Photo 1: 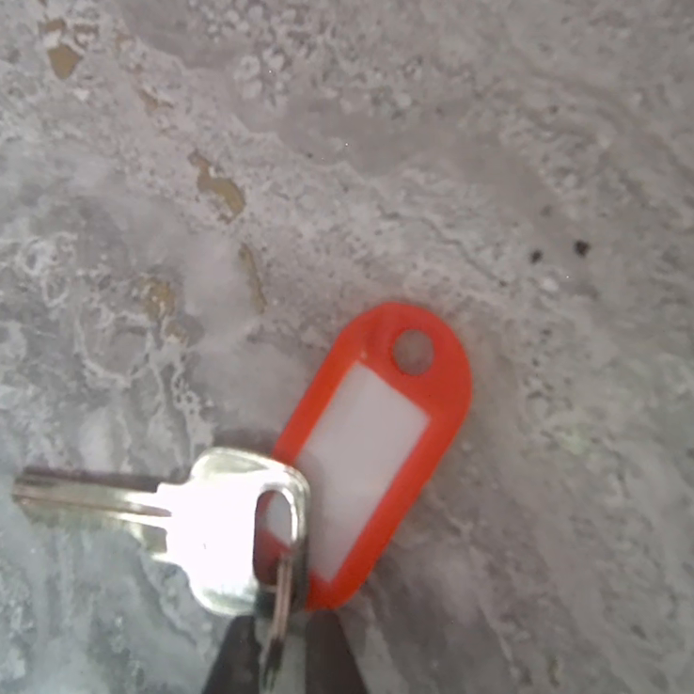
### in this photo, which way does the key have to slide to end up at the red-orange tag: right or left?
Right.

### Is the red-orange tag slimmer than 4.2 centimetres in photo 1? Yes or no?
Yes.

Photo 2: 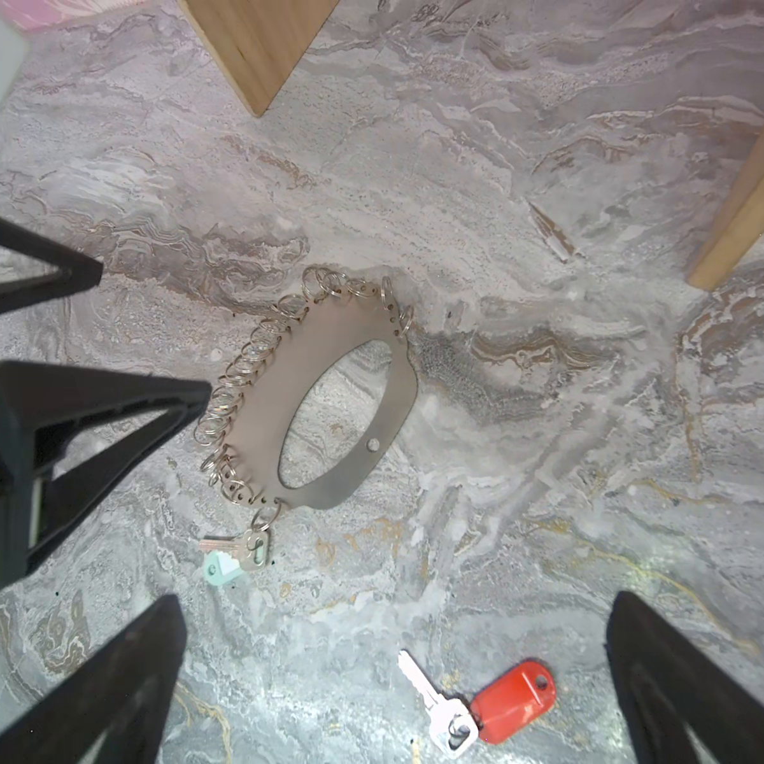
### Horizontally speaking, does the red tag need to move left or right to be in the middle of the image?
Left.

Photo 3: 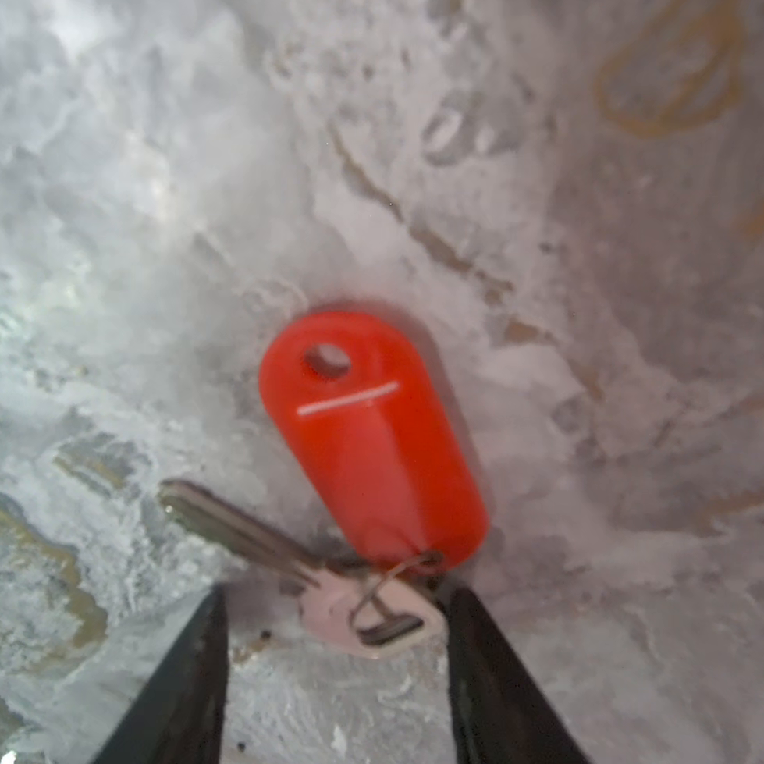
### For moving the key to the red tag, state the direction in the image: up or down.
Up.

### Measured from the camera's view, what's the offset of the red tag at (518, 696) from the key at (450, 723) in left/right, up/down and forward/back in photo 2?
3.5 centimetres right / 1.7 centimetres up / 0.6 centimetres back.

